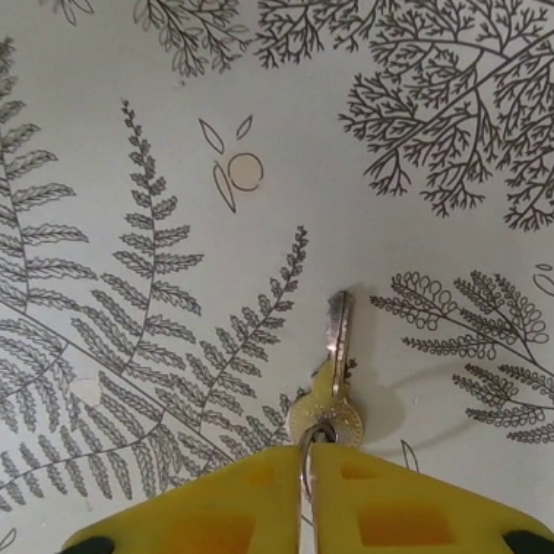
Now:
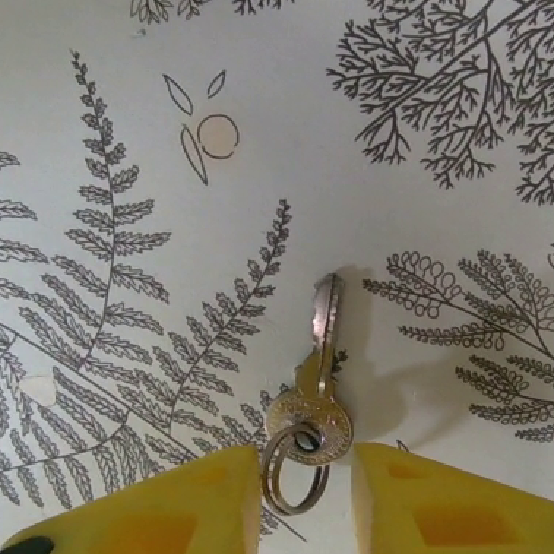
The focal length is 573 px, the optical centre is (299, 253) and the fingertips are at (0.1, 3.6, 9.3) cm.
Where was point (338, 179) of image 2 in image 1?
[348, 208]
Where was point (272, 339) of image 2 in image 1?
[291, 348]
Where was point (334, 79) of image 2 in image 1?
[345, 123]
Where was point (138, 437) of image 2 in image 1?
[171, 434]
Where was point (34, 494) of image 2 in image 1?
[79, 485]
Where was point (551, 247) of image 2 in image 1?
[536, 268]
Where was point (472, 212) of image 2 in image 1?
[466, 237]
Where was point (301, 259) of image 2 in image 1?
[316, 278]
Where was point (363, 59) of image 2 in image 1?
[370, 106]
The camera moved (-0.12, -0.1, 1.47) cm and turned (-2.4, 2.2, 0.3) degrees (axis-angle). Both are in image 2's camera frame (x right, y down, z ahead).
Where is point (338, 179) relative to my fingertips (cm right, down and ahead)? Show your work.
Same point in image 1: (348, 208)
Lens distortion: small
Corrected for the turn = (348, 208) rotated by (2.4, -2.2, -0.3) degrees = (326, 184)
Parallax in x = 326 − 338 = -12 px
Pixels from centre = 326 − 299 = 27 px
Depth = (focal length × move right − pixels from centre × move ahead) ÷ parallax = (573 × (-0.12) − 27 × 1.47) ÷ (-12) = (-68.76 − 39.69) ÷ (-12) = -108.45 ÷ (-12) = 9.0 cm
Right of the camera = (x − centre x) × depth ÷ focal length = (338 − 299) × 9.0 ÷ 573 = 0.6 cm
Down from the camera = (y − centre y) × depth ÷ focal length = (179 − 253) × 9.0 ÷ 573 = -1.2 cm
From the fingertips = (right, down, depth) − fingertips = (0.6, -1.2, 9.0) − (0.1, 3.6, 9.3) = (0.5, -4.8, -0.3) cm
Would closing now pinch that exact spot? no
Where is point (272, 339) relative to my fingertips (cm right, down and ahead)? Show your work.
Same point in image 1: (291, 348)
Lens distortion: small
Corrected for the turn = (291, 348) rotated by (2.4, -2.2, -0.3) degrees = (270, 324)
Parallax in y = 324 − 339 = -15 px
Pixels from centre = 324 − 253 = 71 px
Depth = (focal length × move down − pixels from centre × move ahead) ÷ parallax = (573 × (-0.1) − 71 × 1.47) ÷ (-15) = (-57.3 − 104.37) ÷ (-15) = -161.67 ÷ (-15) = 10.8 cm
Right of the camera = (x − centre x) × depth ÷ focal length = (272 − 299) × 10.8 ÷ 573 = -0.5 cm
Down from the camera = (y − centre y) × depth ÷ focal length = (339 − 253) × 10.8 ÷ 573 = 1.6 cm
From the fingertips = (right, down, depth) − fingertips = (-0.5, 1.6, 10.8) − (0.1, 3.6, 9.3) = (-0.6, -2.0, 1.5) cm
Would closing now pinch that exact spot? no
